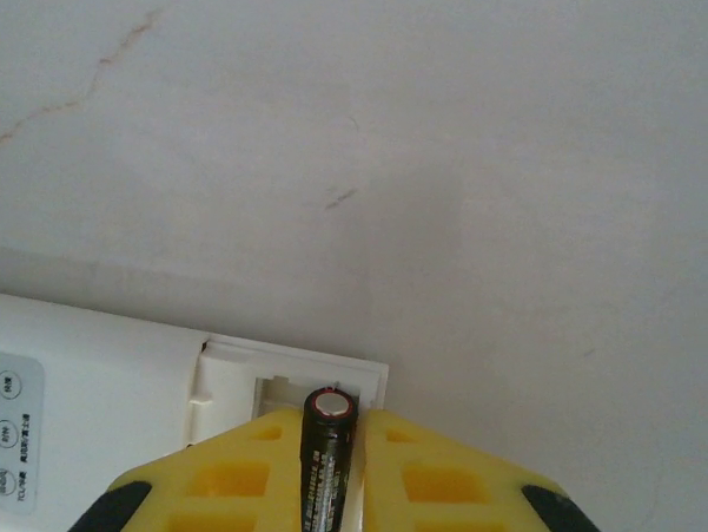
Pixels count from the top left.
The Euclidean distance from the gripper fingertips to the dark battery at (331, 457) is 0.6 cm.
